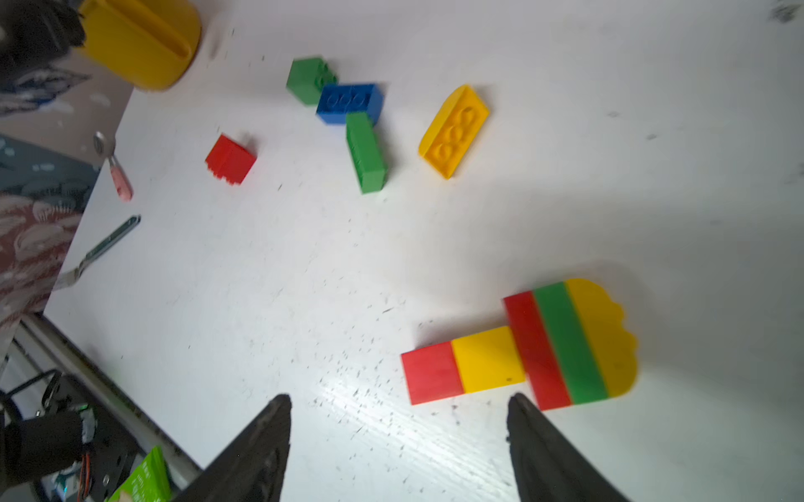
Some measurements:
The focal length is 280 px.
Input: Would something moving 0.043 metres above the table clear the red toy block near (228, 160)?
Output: Yes.
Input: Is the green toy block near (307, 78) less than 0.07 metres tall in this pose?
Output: Yes.
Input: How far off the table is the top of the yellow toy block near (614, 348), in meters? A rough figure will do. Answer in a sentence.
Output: Measured up from the table, the highest point of the yellow toy block near (614, 348) is at 0.03 metres.
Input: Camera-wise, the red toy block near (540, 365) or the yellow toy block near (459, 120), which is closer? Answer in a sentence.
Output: Of the red toy block near (540, 365) and the yellow toy block near (459, 120), the lower depth value goes to the red toy block.
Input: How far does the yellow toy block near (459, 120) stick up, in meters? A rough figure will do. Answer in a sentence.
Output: As it sits, the yellow toy block near (459, 120) is 0.04 metres tall.
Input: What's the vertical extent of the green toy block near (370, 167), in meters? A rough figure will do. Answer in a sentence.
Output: In this pose, the height of the green toy block near (370, 167) is 0.04 metres.
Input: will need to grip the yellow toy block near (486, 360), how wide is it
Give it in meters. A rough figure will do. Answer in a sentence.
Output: The yellow toy block near (486, 360) is approximately 0.04 metres in width.
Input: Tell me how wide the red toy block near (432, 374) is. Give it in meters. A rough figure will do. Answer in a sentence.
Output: Width-wise, the red toy block near (432, 374) comes in at 0.04 metres.
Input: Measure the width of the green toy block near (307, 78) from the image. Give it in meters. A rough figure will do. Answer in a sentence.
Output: The real-world width of the green toy block near (307, 78) is close to 0.05 metres.
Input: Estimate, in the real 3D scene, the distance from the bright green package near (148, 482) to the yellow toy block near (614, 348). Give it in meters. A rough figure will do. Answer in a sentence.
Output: Taking depth into account, the bright green package near (148, 482) and the yellow toy block near (614, 348) are 0.44 metres apart.
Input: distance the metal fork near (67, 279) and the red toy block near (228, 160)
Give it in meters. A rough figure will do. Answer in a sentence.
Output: From the metal fork near (67, 279) to the red toy block near (228, 160) it is 0.40 metres.
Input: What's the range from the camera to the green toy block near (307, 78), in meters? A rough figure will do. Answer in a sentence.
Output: The camera sees the green toy block near (307, 78) at a depth of 0.30 metres.
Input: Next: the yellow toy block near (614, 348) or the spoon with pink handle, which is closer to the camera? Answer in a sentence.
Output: In this photo, of the yellow toy block near (614, 348) and the spoon with pink handle, the one closer to the camera is the yellow toy block.
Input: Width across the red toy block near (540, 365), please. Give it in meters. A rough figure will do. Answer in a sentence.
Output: The span of the red toy block near (540, 365) from edge to edge is 0.02 metres.
